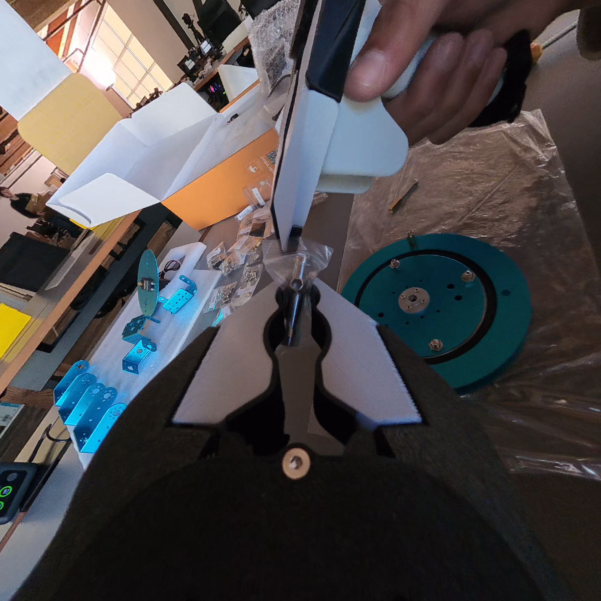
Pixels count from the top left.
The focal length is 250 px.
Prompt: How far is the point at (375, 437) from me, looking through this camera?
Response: 62 mm.

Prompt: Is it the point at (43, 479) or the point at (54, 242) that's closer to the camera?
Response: The point at (43, 479).

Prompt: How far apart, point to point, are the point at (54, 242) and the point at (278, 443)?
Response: 4772 mm.

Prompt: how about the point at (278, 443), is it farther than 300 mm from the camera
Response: No.

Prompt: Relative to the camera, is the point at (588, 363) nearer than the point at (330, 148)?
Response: No.

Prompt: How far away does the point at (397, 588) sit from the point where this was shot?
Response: 38 mm.

